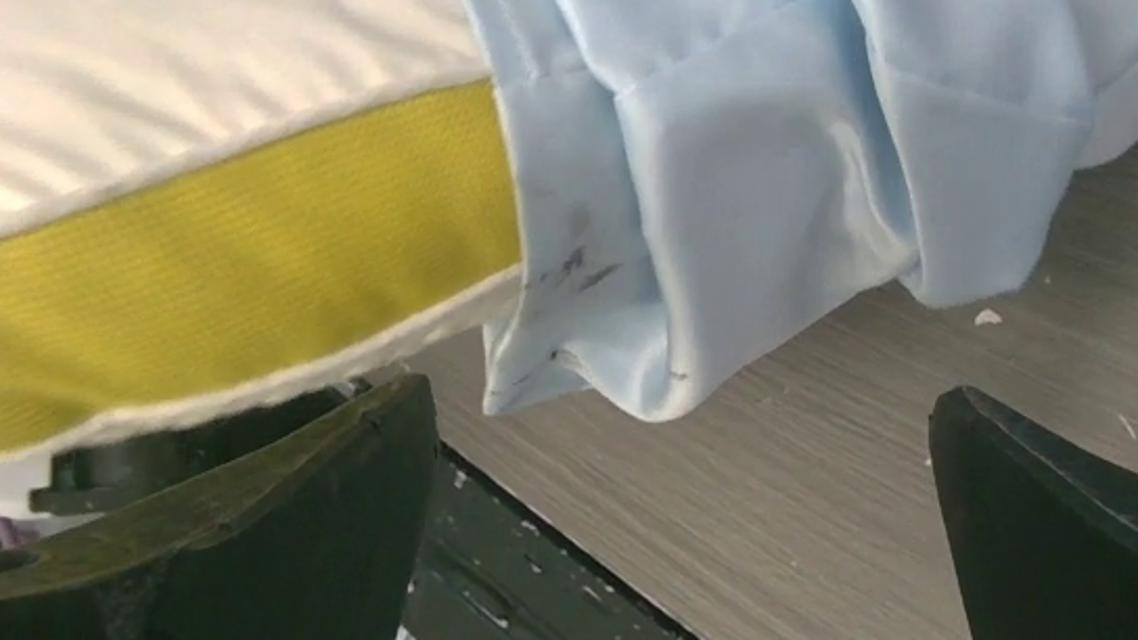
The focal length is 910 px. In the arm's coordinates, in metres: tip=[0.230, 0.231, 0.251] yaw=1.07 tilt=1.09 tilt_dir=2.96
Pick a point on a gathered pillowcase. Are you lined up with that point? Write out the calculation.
Gathered pillowcase: at (827, 32)
Going straight down, the gripper lands at: (1010, 402)
Gap right in the picture: about 0.021 m, ignoring height (the point only appears left of the landing spot because of the viewpoint)
Gap up in the picture: about 0.066 m
Picture right, in the arm's axes = (cos(yaw), sin(yaw)) = (cos(1.07), sin(1.07)) = (0.480, 0.877)
Picture up, in the arm's axes = (-sin(yaw), cos(yaw)) = (-0.877, 0.480)
Move = gap right * picture right + gap up * picture up = 0.021 * (0.480, 0.877) + 0.066 * (-0.877, 0.480) = (-0.048, 0.050) m
Goal = tip + move = (0.230, 0.231) + (-0.048, 0.050) = (0.182, 0.281) m
Distance to move = sqrt((-0.048)^2 + 0.050^2) = 0.069 m
Lined up (within 0.02 m)? 0.069 >= 0.02, so no
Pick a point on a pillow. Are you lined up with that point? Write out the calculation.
Pillow: at (137, 51)
Going straight down, the gripper lands at: (1010, 402)
Gap right in the picture: about -0.057 m
Gap up in the picture: about 0.052 m
Picture right, in the arm's axes = (cos(yaw), sin(yaw)) = (cos(1.07), sin(1.07)) = (0.480, 0.877)
Picture up, in the arm's axes = (-sin(yaw), cos(yaw)) = (-0.877, 0.480)
Move = gap right * picture right + gap up * picture up = -0.057 * (0.480, 0.877) + 0.052 * (-0.877, 0.480) = (-0.073, -0.025) m
Goal = tip + move = (0.230, 0.231) + (-0.073, -0.025) = (0.157, 0.206) m
Distance to move = sqrt((-0.073)^2 + (-0.025)^2) = 0.077 m
Lined up (within 0.02 m)? 0.077 >= 0.02, so no
